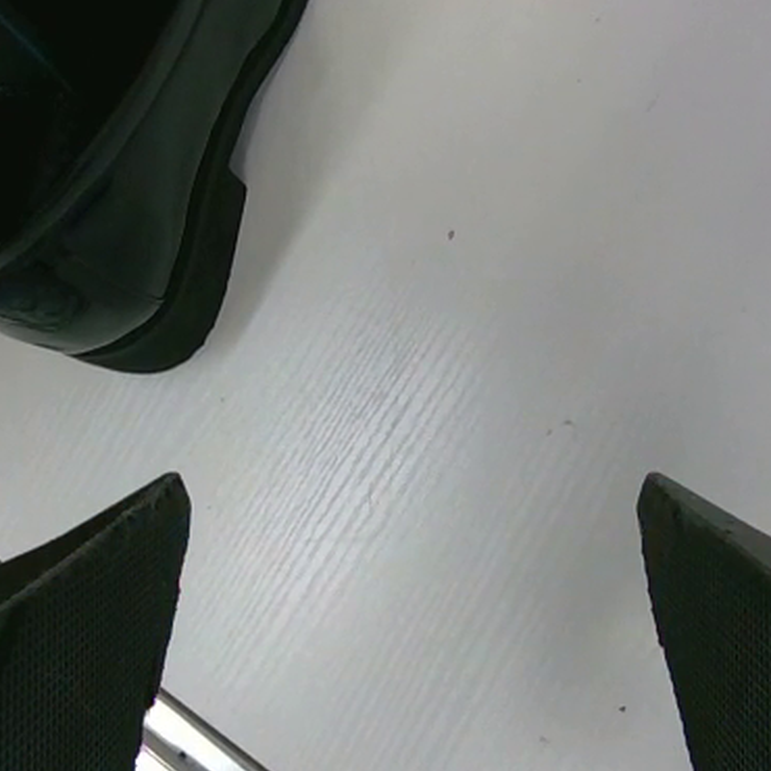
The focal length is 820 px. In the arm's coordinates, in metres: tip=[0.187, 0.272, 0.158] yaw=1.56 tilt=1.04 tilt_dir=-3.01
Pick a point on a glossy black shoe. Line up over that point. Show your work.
Glossy black shoe: at (73, 213)
Going straight down, the gripper lands at: (508, 502)
Error right in the image: about -0.118 m
Error up in the image: about 0.087 m
Image right, in the arm's axes = (cos(yaw), sin(yaw)) = (cos(1.56), sin(1.56)) = (0.011, 1.000)
Image up, in the arm's axes = (-sin(yaw), cos(yaw)) = (-1.000, 0.011)
Move = error right * image right + error up * image up = -0.118 * (0.011, 1.000) + 0.087 * (-1.000, 0.011) = (-0.088, -0.117) m
Goal = tip + move = (0.187, 0.272) + (-0.088, -0.117) = (0.099, 0.155) m
Length of the move = sqrt((-0.088)^2 + (-0.117)^2) = 0.146 m
Lined up before moving (within 0.02 m)? 0.146 >= 0.02, so no
